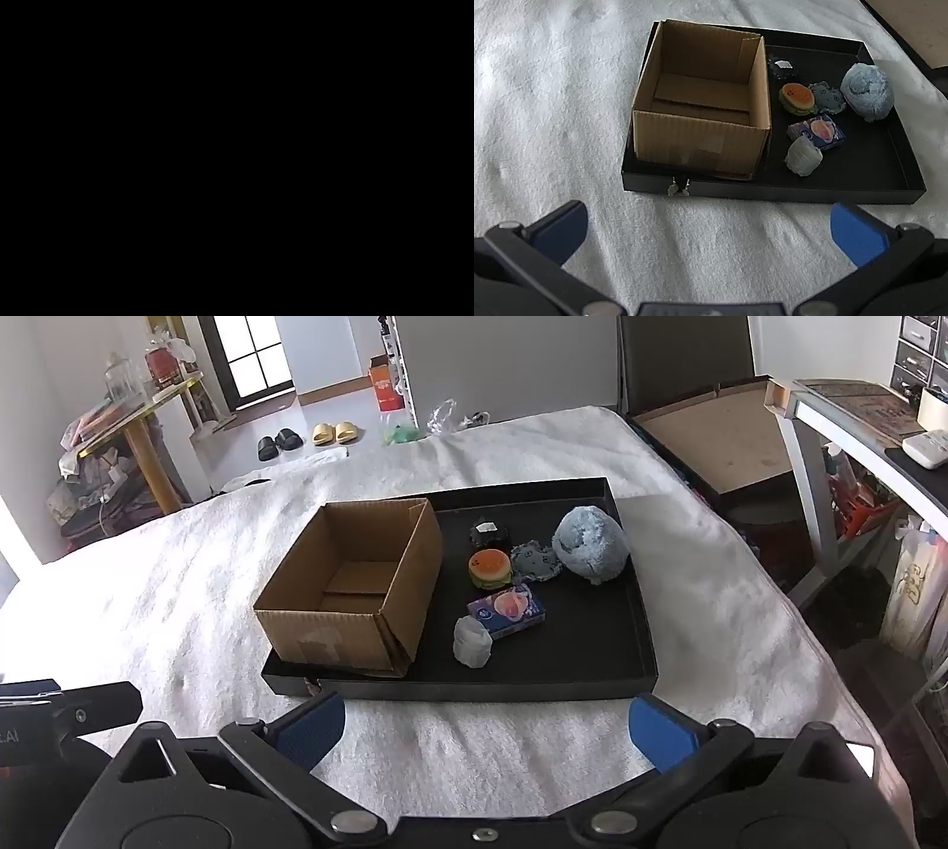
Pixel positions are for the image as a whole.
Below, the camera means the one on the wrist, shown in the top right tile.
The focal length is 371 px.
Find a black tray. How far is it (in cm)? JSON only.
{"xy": [904, 180], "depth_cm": 49.1}
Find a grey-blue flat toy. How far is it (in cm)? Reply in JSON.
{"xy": [827, 96], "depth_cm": 57.3}
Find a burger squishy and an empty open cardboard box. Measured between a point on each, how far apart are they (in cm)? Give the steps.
Burger squishy: at (797, 98), depth ≈ 54.5 cm
Empty open cardboard box: at (702, 102), depth ≈ 53.5 cm
Difference in the image plane ≈ 14.2 cm
Depth difference = 54.5 - 53.5 = 1.0 cm
Total distance = √(difference in the image plane² + depth difference²) = √(14.2² + 1.0²) = 14.2 cm
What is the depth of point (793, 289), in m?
0.38
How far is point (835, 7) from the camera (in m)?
0.83
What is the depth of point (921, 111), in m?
0.60
